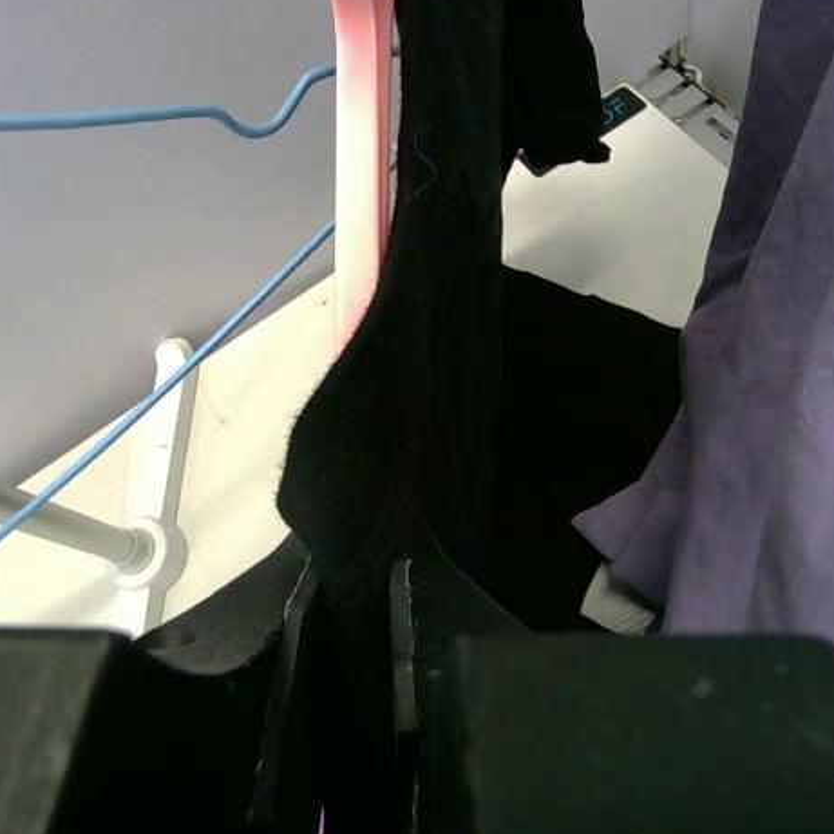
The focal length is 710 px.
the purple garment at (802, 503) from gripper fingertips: 120 millimetres
